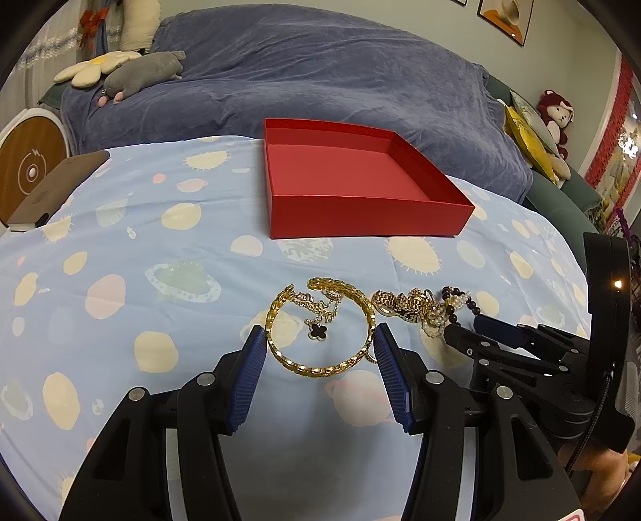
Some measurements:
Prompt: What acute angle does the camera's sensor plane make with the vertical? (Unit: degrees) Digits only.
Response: 47

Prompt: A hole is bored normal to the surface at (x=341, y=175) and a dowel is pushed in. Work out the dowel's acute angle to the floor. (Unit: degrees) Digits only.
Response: 88

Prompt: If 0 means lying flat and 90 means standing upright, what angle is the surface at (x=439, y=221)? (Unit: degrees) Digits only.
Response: 89

